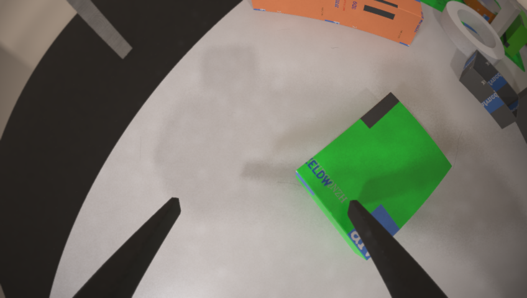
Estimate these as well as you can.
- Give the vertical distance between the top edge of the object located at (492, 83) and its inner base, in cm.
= 2.7
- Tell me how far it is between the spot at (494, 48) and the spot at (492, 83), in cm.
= 6.3
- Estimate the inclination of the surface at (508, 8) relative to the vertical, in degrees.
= 0
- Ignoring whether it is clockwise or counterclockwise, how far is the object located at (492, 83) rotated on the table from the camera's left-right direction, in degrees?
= 45
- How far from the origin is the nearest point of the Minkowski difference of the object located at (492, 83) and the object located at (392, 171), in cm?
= 12.5
